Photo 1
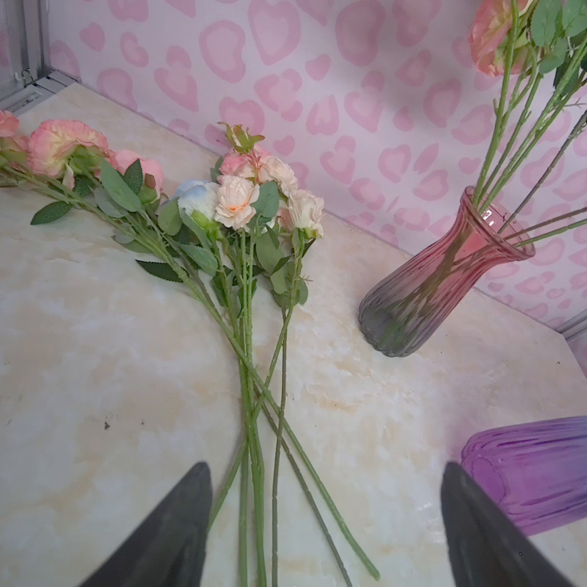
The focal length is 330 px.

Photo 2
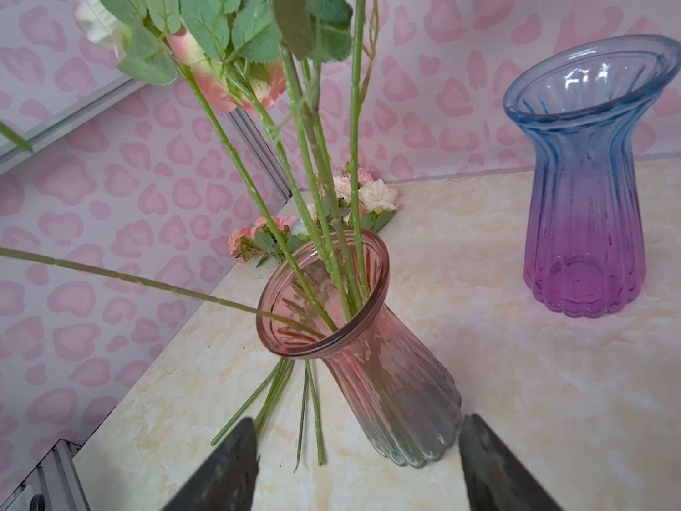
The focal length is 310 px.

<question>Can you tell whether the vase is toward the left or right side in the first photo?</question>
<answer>right</answer>
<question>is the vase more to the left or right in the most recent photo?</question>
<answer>right</answer>
